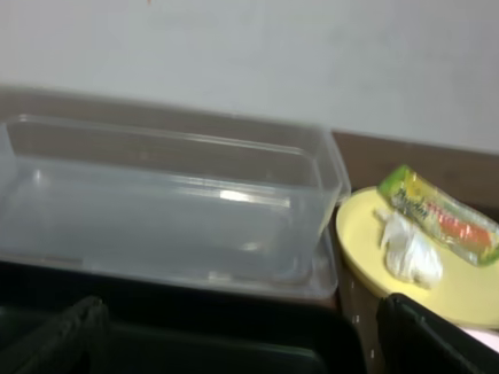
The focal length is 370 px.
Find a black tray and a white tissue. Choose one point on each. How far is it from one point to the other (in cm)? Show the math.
Black tray: pixel (201, 339), depth ≈ 26.2 cm
White tissue: pixel (413, 258), depth ≈ 32.0 cm
Offset in the image plane ≈ 18.2 cm
Depth offset = 32.0 - 26.2 = 5.8 cm
Distance = sqrt(offset in the image plane^2 + depth offset^2) = sqrt(18.2^2 + 5.8^2) = 19.1 cm
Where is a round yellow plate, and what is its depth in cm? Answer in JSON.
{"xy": [489, 297], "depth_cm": 32.4}
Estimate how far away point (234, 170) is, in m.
0.393
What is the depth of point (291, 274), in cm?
31.5
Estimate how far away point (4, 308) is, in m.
0.267
